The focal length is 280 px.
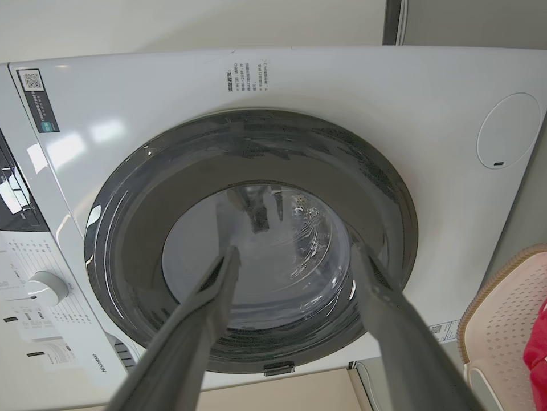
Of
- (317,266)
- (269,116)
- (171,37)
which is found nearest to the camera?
(269,116)

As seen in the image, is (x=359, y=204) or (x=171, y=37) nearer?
(x=359, y=204)

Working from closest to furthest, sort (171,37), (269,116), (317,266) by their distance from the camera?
(269,116)
(317,266)
(171,37)

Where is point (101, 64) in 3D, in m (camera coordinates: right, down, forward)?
(-0.187, -0.153, 0.322)

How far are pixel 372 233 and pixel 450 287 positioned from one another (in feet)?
0.79

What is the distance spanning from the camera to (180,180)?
35.6 cm

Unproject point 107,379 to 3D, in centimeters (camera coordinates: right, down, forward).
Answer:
(-32.9, 34.5, 53.9)

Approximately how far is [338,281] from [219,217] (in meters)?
0.24

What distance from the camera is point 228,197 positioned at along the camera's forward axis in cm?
41.1

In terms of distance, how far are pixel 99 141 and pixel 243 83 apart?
0.621ft

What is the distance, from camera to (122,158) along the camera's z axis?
367mm

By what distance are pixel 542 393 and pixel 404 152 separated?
0.43 m

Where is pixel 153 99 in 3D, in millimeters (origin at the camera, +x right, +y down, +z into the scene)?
(-138, -122, 340)

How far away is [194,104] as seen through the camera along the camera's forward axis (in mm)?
345

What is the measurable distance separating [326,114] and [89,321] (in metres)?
0.52

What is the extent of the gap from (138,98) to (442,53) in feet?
1.23

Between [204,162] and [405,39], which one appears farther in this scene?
[405,39]

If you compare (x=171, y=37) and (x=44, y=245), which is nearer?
(x=44, y=245)

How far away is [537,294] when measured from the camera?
1.200 ft

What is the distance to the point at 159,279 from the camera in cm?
43.8

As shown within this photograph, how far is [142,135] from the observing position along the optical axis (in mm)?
357

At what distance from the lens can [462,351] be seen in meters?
0.42

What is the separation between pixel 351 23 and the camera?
2.716 feet
